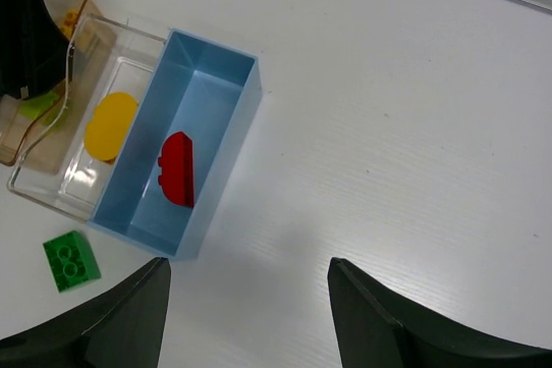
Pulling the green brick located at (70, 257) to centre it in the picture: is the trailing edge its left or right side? left
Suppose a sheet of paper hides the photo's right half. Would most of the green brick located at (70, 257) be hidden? no
